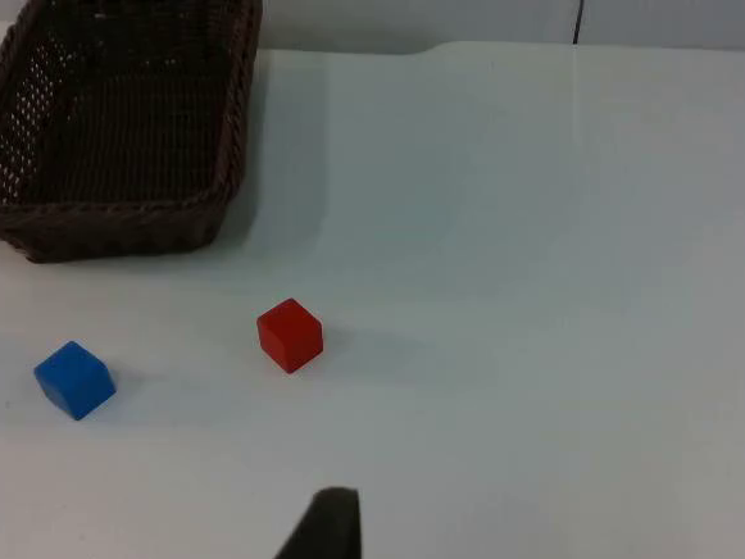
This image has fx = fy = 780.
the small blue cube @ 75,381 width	3.7 cm
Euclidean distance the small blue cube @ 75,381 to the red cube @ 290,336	12.6 cm
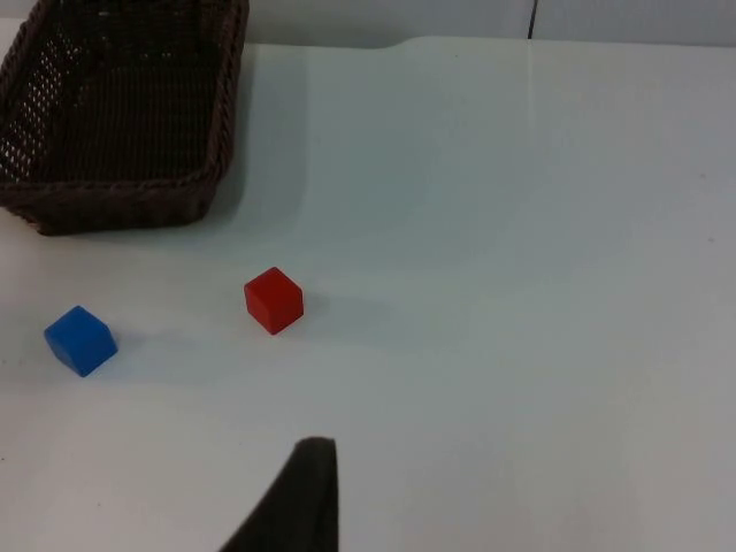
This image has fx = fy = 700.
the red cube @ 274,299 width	4.2 cm
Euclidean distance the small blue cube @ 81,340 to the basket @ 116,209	11.5 cm
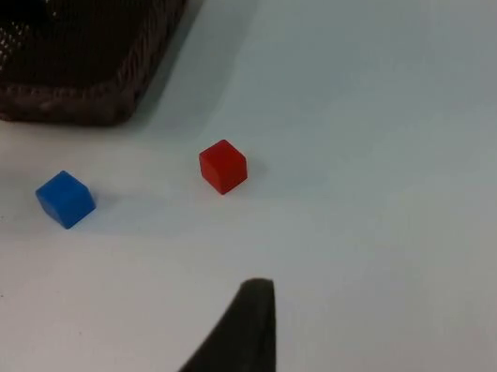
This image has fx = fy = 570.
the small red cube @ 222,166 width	4.3 cm
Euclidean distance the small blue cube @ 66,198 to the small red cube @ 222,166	12.5 cm
